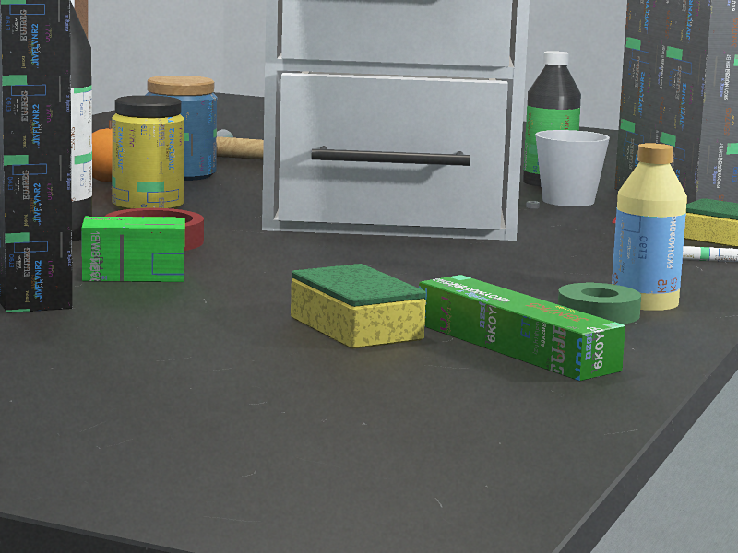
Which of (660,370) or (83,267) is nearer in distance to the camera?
(660,370)

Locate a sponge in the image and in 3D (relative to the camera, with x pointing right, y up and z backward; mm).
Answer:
(358, 305), at (-8, -23, -1341)

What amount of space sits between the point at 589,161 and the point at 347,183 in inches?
12.96

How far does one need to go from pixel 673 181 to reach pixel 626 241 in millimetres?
66

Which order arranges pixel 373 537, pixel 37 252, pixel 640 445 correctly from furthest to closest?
pixel 37 252 > pixel 640 445 > pixel 373 537

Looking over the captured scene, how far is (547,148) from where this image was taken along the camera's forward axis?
1.93 metres

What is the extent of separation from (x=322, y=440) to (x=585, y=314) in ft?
0.94

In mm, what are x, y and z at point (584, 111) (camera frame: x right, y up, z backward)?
(702, 536, -5609)

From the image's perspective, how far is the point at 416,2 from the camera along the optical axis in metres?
1.69

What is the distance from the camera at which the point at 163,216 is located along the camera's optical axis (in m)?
1.73

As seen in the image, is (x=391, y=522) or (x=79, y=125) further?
(x=79, y=125)

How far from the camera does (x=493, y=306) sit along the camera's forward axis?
1.35 meters

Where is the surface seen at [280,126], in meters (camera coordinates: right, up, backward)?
(-0.088, 0.150, -1.725)

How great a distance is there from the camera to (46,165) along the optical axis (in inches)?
55.20

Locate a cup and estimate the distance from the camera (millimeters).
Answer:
(570, 166), 1922 millimeters

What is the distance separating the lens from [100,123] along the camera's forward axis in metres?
2.41

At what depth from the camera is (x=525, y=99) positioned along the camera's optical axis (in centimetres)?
543.7

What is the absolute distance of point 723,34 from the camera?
1.84m

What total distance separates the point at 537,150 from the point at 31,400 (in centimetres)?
90.0
